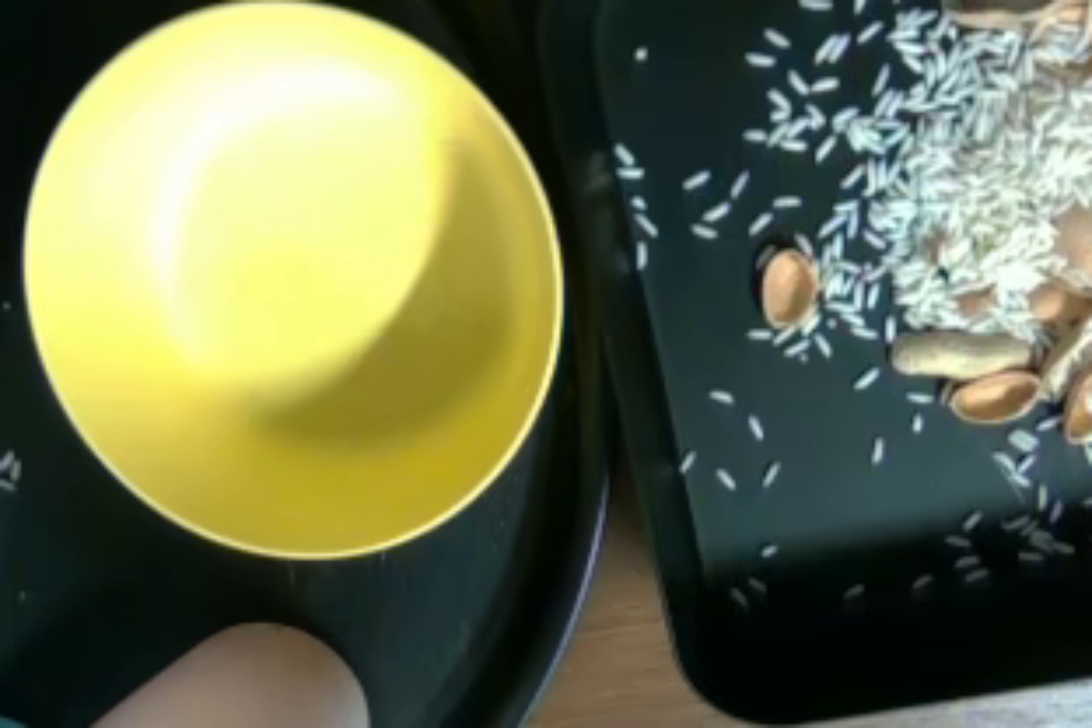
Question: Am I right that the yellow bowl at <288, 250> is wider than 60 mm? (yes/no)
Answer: yes

